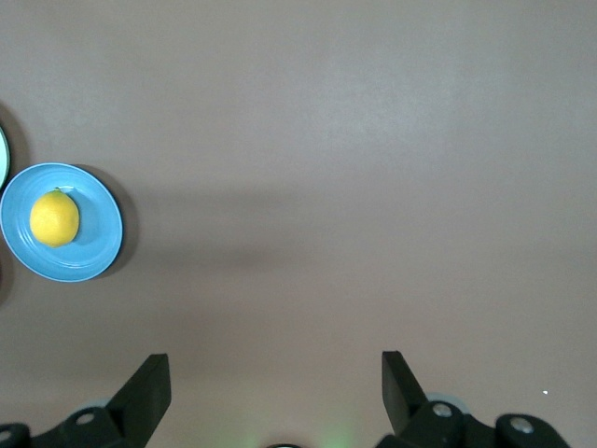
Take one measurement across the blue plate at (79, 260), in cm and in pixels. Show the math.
Actual span ≈ 19.8 cm
Opposite edges: (61, 163), (61, 281)
Apparent span = 281 - 163 = 118 px
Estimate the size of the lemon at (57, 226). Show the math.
Actual span ≈ 8.1 cm
Opposite edges: (42, 195), (66, 243)
Apparent span = √((66 - 42)² + (243 - 195)²) = 54 px
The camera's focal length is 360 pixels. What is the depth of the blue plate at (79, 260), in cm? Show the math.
Depth = focal length × actual span / apparent span = 360 × 19.8 / 118 = 60.4 cm
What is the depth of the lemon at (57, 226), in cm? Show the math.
Depth = focal length × actual span / apparent span = 360 × 8.1 / 54 = 54.0 cm
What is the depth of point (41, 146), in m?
0.579
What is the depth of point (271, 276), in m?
0.624
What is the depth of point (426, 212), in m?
0.595
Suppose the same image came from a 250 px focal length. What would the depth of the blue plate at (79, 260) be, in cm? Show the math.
Depth = focal length × actual span / apparent span = 250 × 19.8 / 118 = 41.9 cm
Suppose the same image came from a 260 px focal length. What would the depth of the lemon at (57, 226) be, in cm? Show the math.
Depth = focal length × actual span / apparent span = 260 × 8.1 / 54 = 39.0 cm
